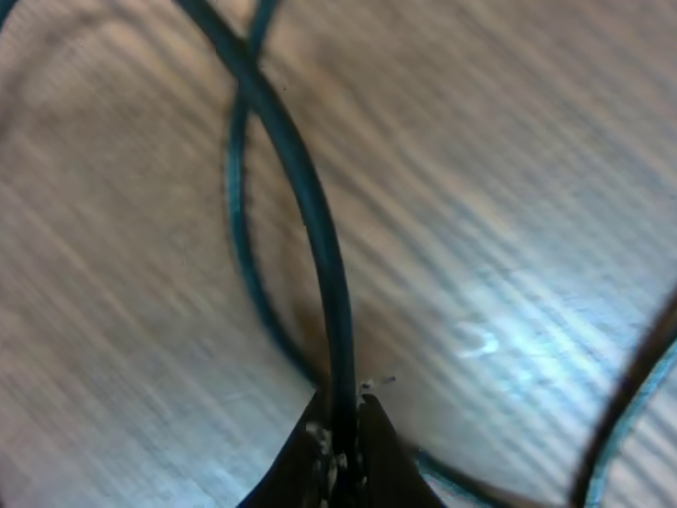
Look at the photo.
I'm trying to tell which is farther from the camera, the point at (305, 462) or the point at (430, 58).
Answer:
The point at (430, 58).
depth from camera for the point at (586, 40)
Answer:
About 0.120m from the camera.
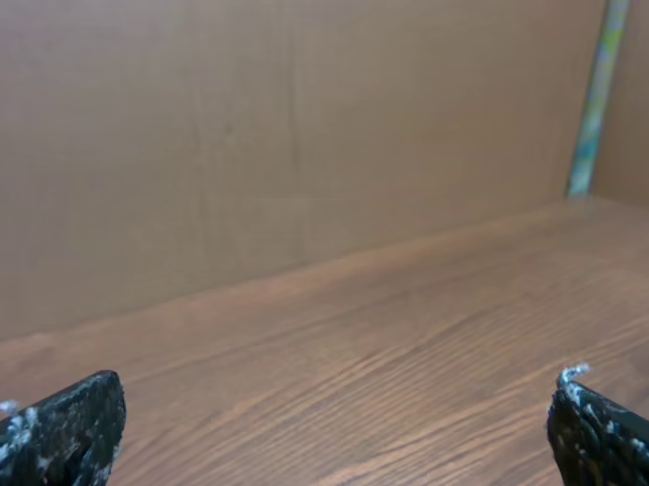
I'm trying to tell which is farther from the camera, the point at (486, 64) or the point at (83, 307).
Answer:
The point at (486, 64).
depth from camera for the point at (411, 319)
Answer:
About 0.572m from the camera.
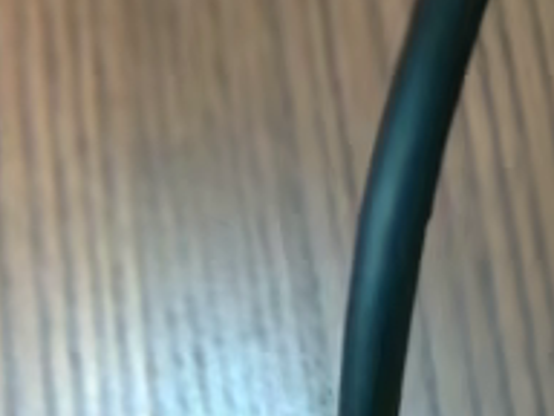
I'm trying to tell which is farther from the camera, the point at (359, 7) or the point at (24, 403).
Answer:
The point at (24, 403).
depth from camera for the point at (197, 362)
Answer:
About 0.177m from the camera.
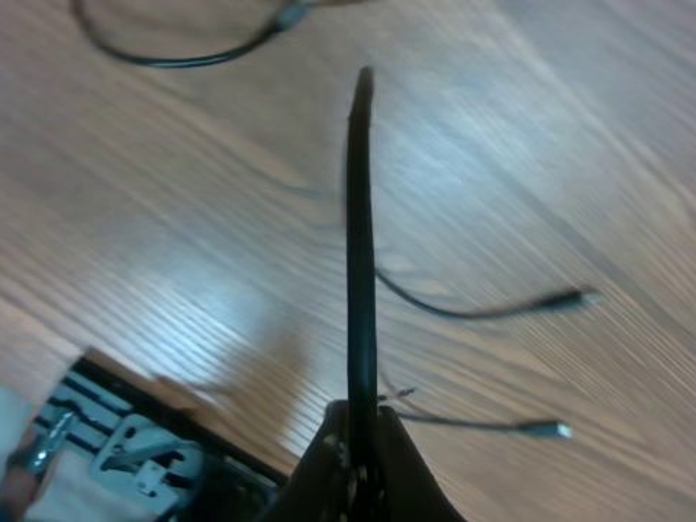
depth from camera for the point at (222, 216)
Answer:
About 0.328m from the camera.
